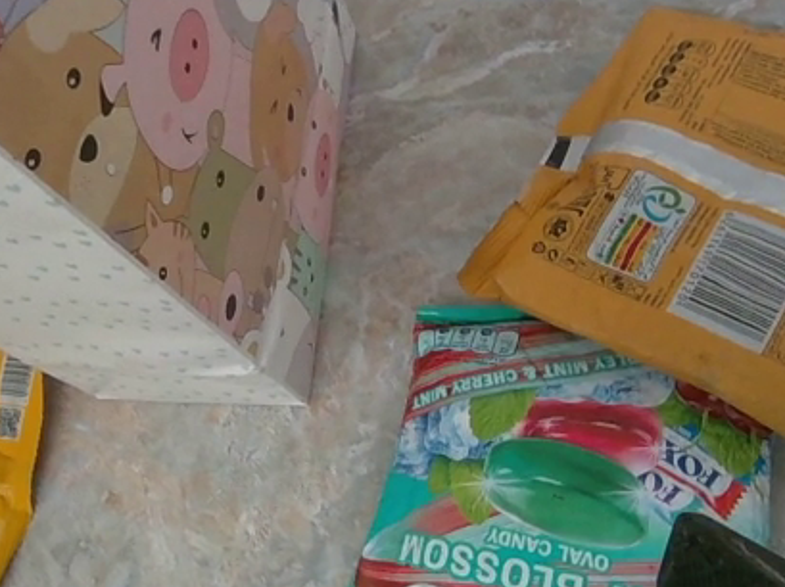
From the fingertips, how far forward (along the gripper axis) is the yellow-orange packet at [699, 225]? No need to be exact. Approximately 17 cm.
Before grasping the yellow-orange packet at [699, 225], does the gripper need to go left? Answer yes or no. No.
